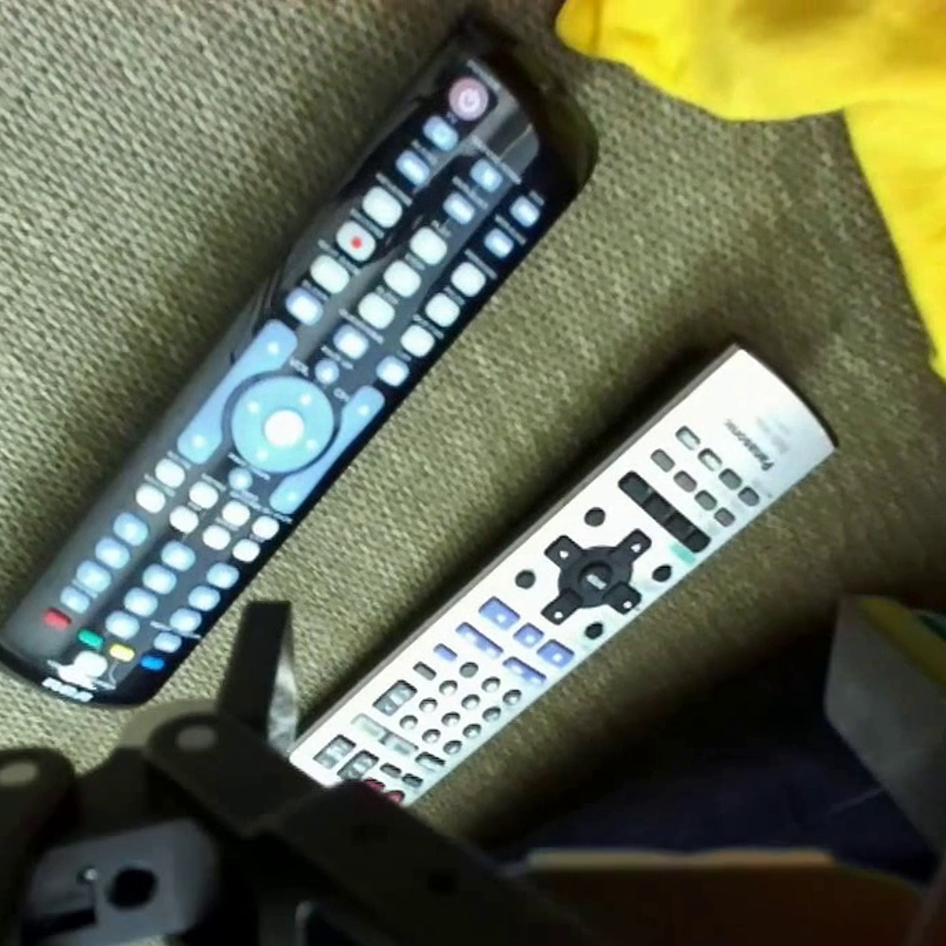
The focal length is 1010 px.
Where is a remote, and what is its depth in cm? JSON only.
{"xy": [466, 176], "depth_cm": 22.7}
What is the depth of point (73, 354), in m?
0.252
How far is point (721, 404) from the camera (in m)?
0.274
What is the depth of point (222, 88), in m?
0.229
